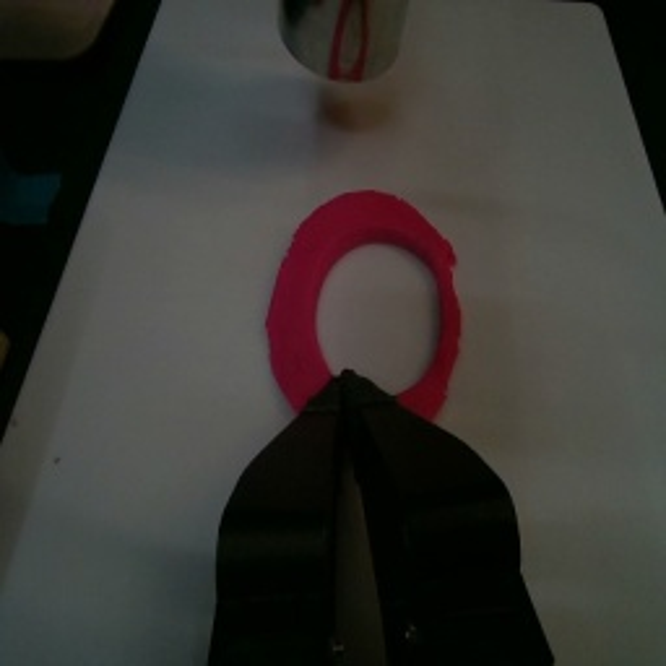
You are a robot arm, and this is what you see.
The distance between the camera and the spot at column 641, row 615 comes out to 0.13 m.
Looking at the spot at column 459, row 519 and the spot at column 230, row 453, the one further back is the spot at column 230, row 453.
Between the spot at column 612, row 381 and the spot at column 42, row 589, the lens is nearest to the spot at column 42, row 589.
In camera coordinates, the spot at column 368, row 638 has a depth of 0.12 m.
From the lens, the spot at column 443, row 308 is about 0.16 m away.
